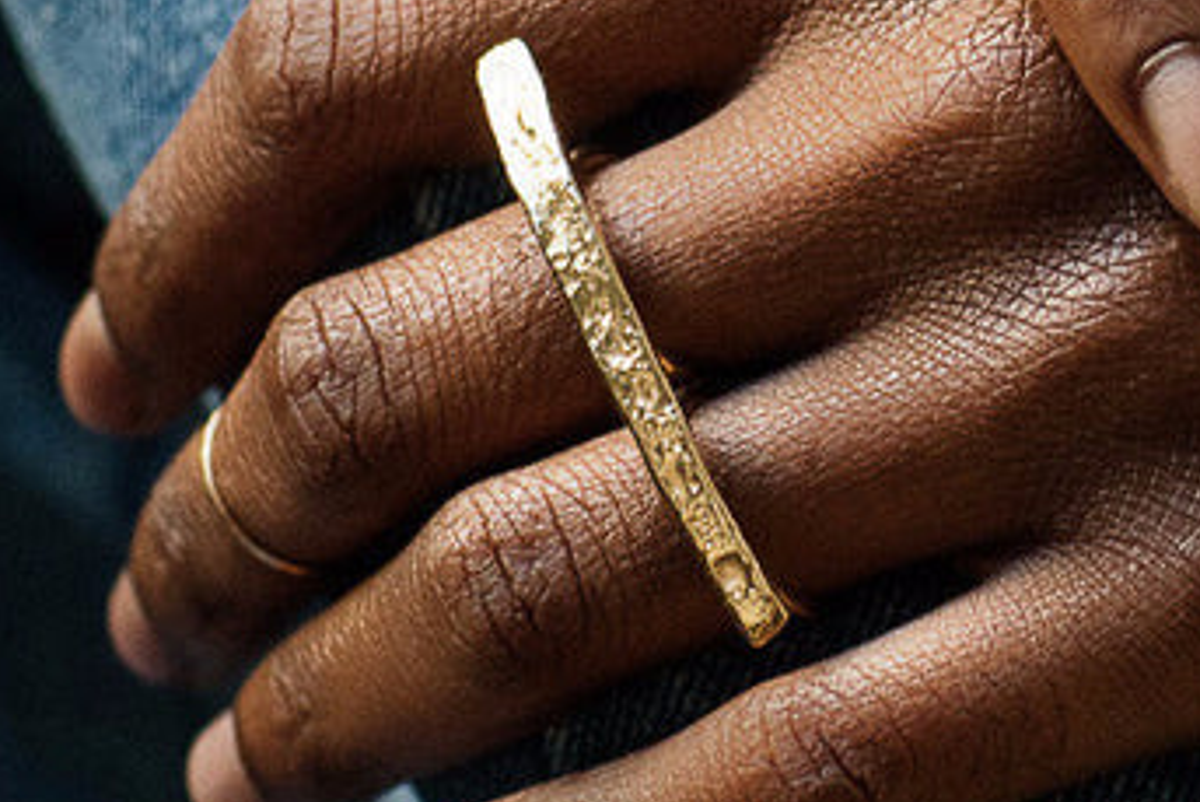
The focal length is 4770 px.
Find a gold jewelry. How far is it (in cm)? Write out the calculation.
Pixel: (620, 334)
Edge pixels: (488, 54), (760, 642)
Apparent span = sqrt((760 - 488)^2 + (642 - 54)^2) = 648 px
Real span: about 5.2 cm
Depth = focal length * real span / apparent span = 4770 * 5.2 / 648 = 38.3 cm
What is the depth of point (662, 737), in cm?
39.0
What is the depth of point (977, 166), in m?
0.383
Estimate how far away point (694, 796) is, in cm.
37.8
